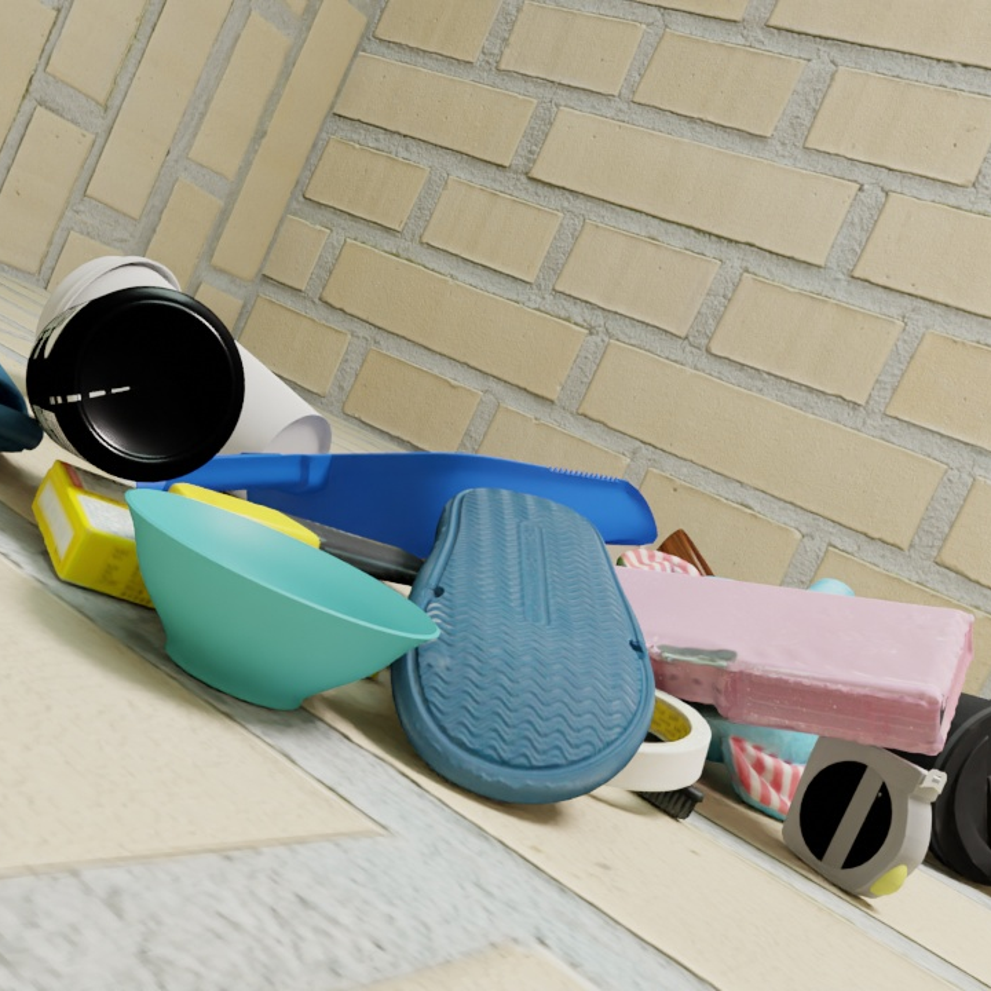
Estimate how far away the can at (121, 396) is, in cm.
57.2
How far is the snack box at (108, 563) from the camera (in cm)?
54.0
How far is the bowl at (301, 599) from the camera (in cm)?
45.2
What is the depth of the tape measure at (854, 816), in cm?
56.3
